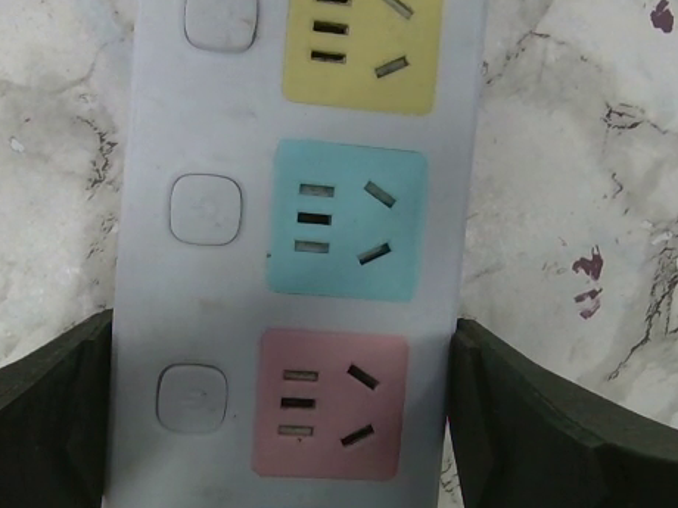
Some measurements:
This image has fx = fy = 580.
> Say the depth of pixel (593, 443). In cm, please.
Pixel (593, 443) sits about 7.5 cm away.
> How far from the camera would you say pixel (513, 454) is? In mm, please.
101 mm from the camera.
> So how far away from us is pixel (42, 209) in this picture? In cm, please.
Pixel (42, 209) sits about 14.9 cm away.
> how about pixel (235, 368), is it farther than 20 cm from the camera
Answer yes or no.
No
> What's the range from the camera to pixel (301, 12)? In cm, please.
Maybe 12.5 cm.
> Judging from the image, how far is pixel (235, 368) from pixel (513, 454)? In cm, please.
Around 5.9 cm, point to point.
